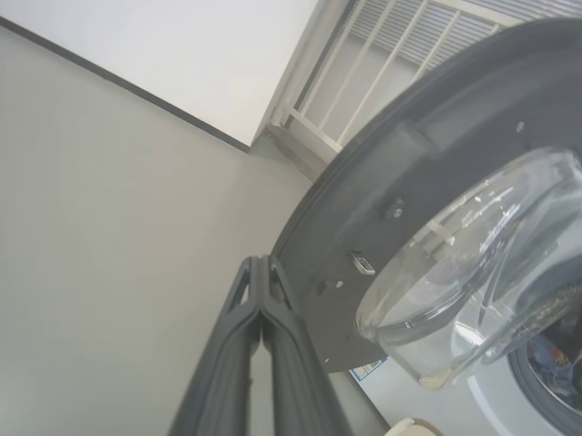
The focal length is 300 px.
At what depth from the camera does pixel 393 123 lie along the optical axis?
0.642 feet

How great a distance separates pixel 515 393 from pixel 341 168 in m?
0.586

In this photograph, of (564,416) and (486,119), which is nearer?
(486,119)

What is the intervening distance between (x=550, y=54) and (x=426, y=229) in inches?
5.83

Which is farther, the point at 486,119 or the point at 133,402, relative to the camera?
the point at 133,402

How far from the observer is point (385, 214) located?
0.210 meters

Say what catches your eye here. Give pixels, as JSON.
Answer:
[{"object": "white slatted rack", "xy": [366, 60]}]

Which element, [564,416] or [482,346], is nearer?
[482,346]

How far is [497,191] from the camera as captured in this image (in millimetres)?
242

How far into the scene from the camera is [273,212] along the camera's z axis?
117.4 cm

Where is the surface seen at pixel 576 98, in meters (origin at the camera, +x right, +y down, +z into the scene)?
(0.215, -0.090, 0.223)

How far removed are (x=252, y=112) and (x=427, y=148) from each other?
1.357 m

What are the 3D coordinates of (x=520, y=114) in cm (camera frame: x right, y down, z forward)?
(15.9, -7.2, 20.8)

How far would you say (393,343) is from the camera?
0.985 ft

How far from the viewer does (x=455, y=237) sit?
0.249 metres

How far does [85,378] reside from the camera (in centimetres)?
41.6

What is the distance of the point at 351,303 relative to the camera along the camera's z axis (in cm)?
27.3

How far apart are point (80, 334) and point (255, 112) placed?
1226mm
